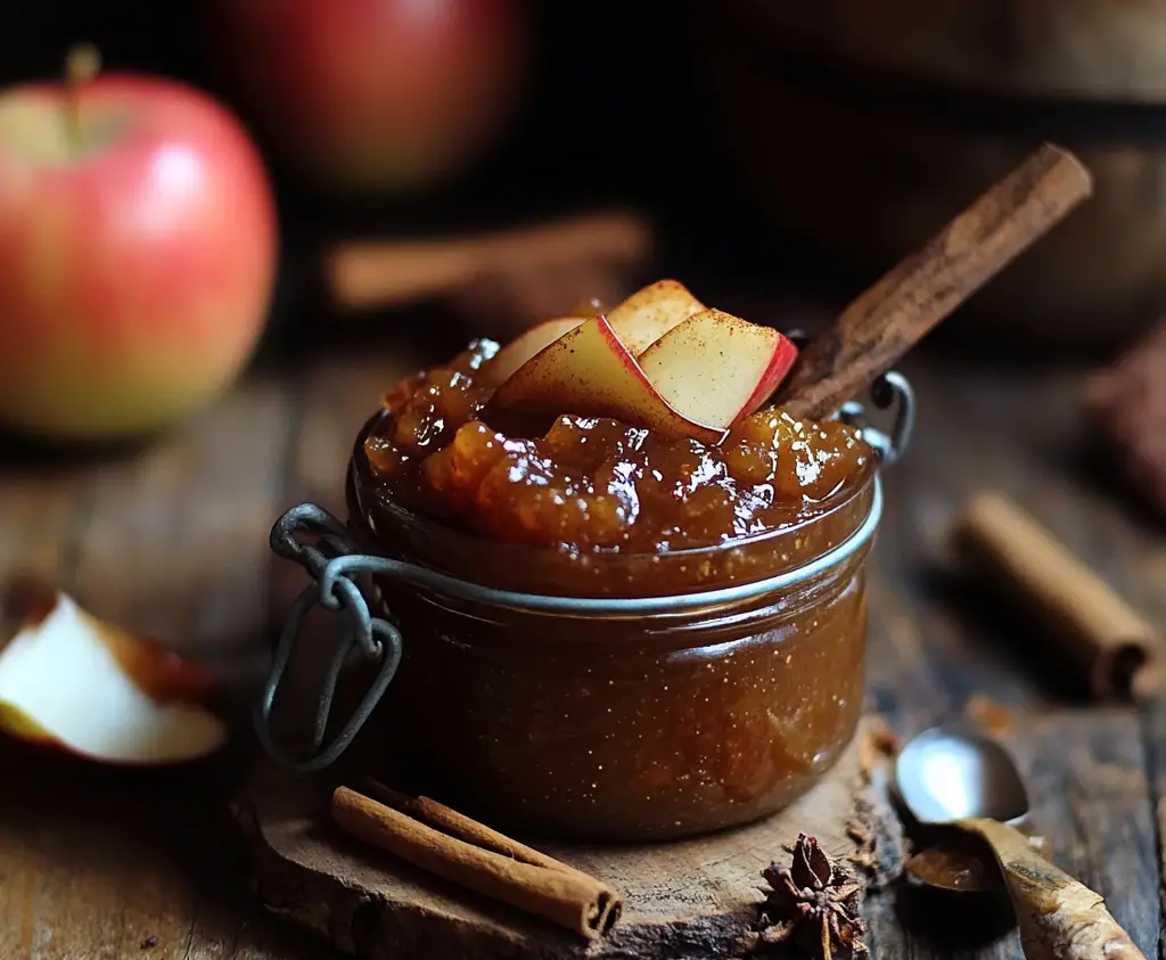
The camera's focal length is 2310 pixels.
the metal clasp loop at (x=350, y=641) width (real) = 19 millimeters.
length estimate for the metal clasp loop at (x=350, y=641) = 41 millimeters.
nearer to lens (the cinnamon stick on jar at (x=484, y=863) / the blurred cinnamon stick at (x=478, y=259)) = The cinnamon stick on jar.
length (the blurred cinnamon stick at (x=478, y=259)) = 86 millimeters.
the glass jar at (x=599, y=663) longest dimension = 93 millimeters.
